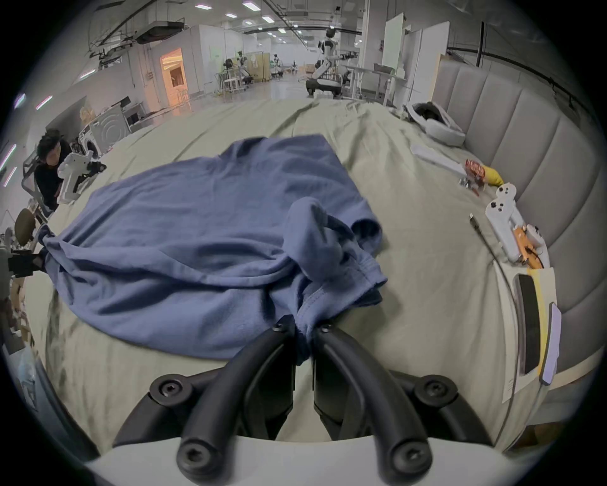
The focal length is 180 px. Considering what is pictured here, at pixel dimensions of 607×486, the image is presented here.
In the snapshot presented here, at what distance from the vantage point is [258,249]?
0.16 meters

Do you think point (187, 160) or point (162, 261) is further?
point (187, 160)

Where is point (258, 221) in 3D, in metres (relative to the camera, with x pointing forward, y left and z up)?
(0.192, 0.049, 0.024)

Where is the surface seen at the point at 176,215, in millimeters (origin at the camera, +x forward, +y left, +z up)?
(202, 171, 37)

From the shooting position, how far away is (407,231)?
0.20 metres

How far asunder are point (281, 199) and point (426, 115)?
733 millimetres

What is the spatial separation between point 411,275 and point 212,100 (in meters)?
5.47

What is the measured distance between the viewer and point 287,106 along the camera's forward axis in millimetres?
502

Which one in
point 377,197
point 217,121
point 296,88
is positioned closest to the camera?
point 377,197

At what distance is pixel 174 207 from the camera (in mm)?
211

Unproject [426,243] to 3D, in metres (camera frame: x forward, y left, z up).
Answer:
(0.186, -0.149, 0.001)

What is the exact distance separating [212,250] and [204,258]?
0.01 m

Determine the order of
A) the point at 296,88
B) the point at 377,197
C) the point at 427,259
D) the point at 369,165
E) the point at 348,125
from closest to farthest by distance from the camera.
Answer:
1. the point at 427,259
2. the point at 377,197
3. the point at 369,165
4. the point at 348,125
5. the point at 296,88

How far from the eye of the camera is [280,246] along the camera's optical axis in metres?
0.17

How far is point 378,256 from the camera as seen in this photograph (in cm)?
17.6

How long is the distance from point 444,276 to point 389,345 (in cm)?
10.6

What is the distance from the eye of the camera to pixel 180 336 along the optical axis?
11.7 centimetres

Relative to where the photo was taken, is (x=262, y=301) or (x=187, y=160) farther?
(x=187, y=160)

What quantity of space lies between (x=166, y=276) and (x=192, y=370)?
91 mm

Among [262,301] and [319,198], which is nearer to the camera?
[262,301]

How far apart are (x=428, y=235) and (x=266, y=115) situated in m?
0.52

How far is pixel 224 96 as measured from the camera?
331.8 cm

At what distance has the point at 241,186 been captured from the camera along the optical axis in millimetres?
230
